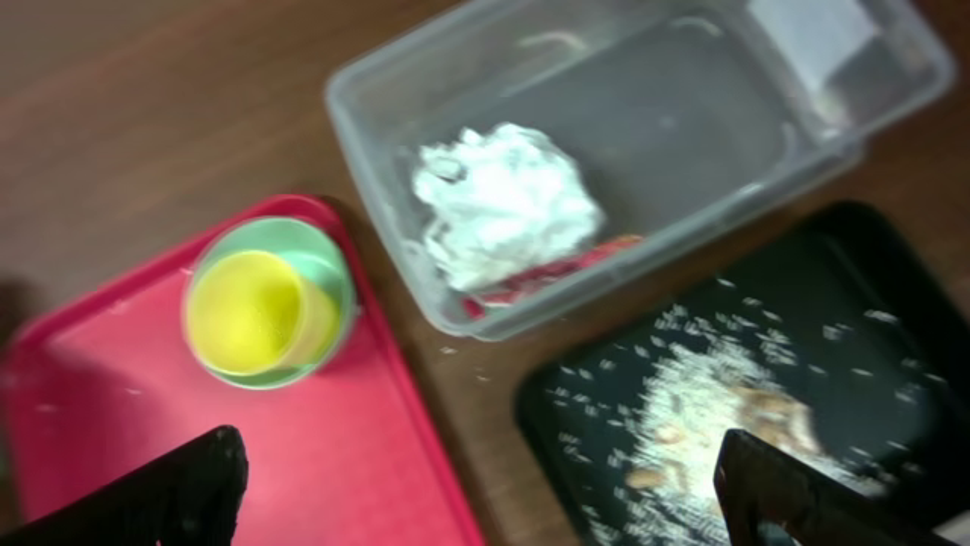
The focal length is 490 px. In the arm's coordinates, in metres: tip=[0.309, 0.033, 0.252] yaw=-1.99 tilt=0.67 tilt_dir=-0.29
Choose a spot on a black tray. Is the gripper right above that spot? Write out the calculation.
Black tray: at (837, 272)
Spot straight below the gripper: (520, 407)
Error right in the image ≈ 0.223 m
Error up in the image ≈ 0.092 m
Image right, in the arm's axes = (cos(yaw), sin(yaw)) = (cos(-1.99), sin(-1.99)) = (-0.407, -0.913)
Image up, in the arm's axes = (-sin(yaw), cos(yaw)) = (0.913, -0.407)
Move = error right × image right + error up × image up = 0.223 × (-0.407, -0.913) + 0.092 × (0.913, -0.407) = (-0.007, -0.241) m
Goal = tip + move = (0.309, 0.033) + (-0.007, -0.241) = (0.302, -0.208) m
Distance to move = √((-0.007)² + (-0.241)²) = 0.241 m
Lined up (within 0.02 m)? 0.241 ≥ 0.02, so no
